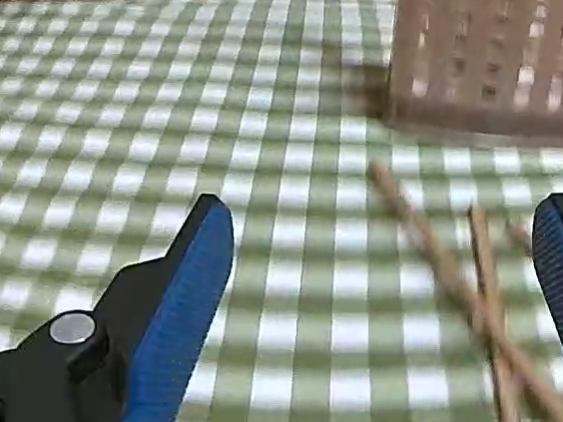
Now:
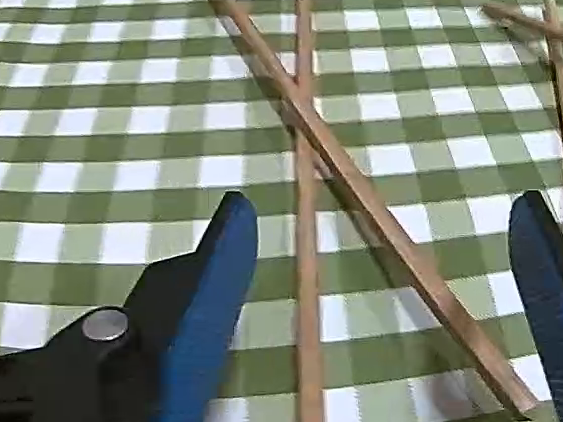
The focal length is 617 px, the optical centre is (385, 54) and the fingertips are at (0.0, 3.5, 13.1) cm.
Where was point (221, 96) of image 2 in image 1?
[414, 309]
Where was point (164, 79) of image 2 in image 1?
[357, 287]
